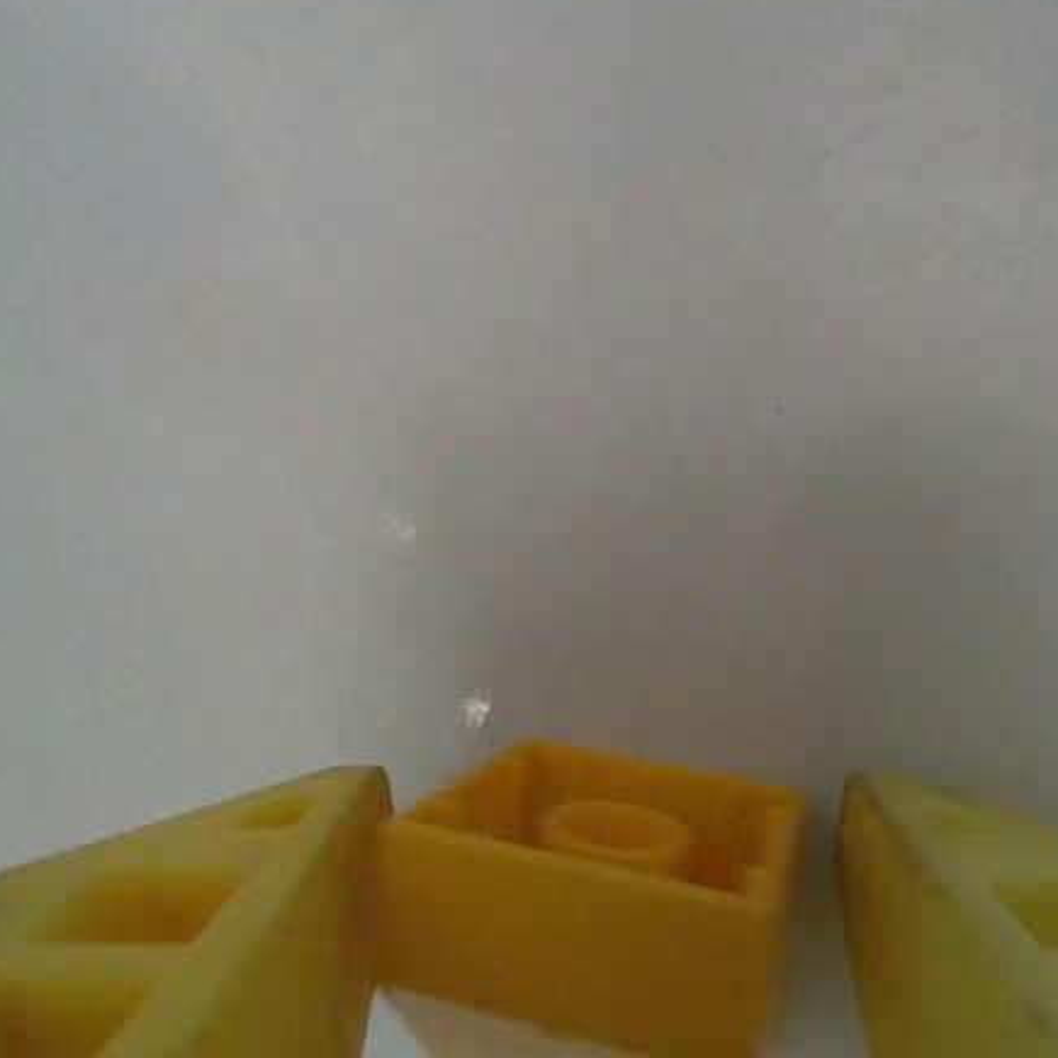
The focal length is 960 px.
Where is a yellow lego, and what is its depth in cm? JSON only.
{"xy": [587, 901], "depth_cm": 7.1}
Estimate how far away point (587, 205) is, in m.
0.109
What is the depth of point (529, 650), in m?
0.108
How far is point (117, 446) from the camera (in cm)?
12.6
